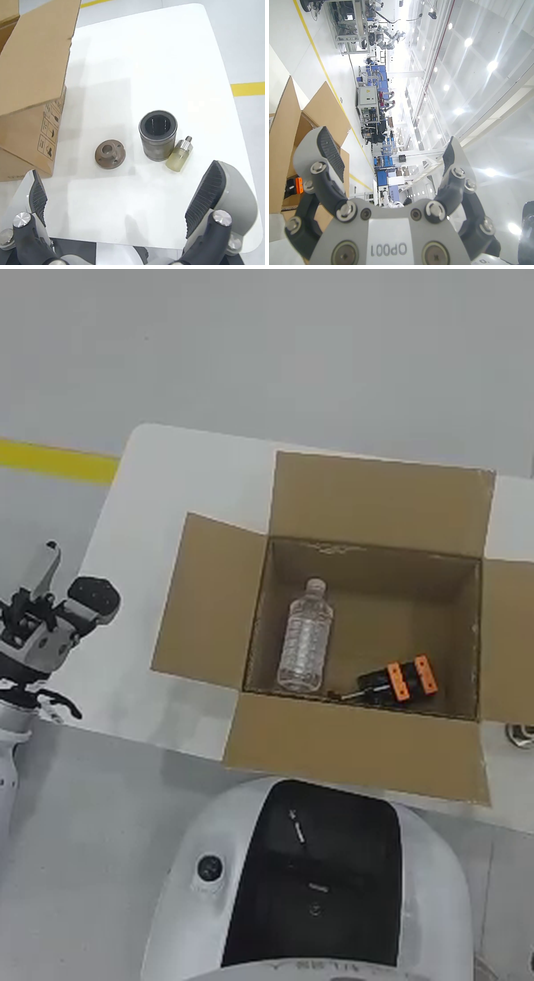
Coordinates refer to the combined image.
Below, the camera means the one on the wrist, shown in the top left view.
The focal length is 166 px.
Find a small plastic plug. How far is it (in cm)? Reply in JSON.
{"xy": [180, 153], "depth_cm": 24.9}
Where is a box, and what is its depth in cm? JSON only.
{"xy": [33, 72], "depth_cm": 17.4}
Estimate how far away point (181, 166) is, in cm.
24.9
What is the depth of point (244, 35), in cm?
114.4
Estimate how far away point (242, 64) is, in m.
1.046
